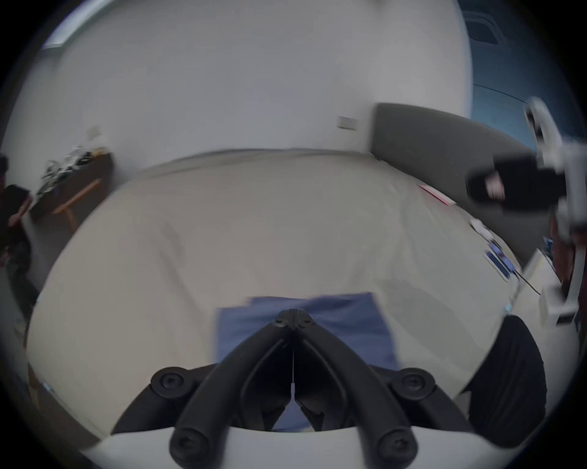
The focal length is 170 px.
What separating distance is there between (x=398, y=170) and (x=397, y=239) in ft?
3.031

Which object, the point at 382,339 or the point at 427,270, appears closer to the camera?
the point at 382,339

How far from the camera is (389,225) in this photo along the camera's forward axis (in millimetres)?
477

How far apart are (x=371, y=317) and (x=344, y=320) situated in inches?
1.93

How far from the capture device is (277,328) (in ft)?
0.271

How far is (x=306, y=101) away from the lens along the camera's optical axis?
104.9 centimetres

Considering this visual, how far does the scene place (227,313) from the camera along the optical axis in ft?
0.816

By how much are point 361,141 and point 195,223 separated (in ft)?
4.925

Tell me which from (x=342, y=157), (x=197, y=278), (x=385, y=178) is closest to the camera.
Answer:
(x=197, y=278)

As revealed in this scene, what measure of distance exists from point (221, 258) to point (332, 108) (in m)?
1.386

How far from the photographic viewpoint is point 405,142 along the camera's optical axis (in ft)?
3.203

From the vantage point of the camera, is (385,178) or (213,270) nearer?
(213,270)

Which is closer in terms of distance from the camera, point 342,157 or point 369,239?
point 369,239

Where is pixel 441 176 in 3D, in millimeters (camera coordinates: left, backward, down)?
(-902, -769, -357)

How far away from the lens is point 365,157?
1285mm

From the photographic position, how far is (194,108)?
871 mm

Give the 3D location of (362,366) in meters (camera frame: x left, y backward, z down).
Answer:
(-0.027, -0.052, 0.052)

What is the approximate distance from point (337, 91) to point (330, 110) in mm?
181

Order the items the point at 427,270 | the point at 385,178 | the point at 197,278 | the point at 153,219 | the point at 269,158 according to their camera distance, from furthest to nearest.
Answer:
the point at 269,158 → the point at 385,178 → the point at 153,219 → the point at 427,270 → the point at 197,278

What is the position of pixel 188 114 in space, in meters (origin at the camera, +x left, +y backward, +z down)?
(0.744, -0.880, -0.856)

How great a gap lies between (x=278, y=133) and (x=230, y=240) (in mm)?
1101

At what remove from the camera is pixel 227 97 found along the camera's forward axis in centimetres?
89.7

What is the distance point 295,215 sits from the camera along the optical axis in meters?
0.490
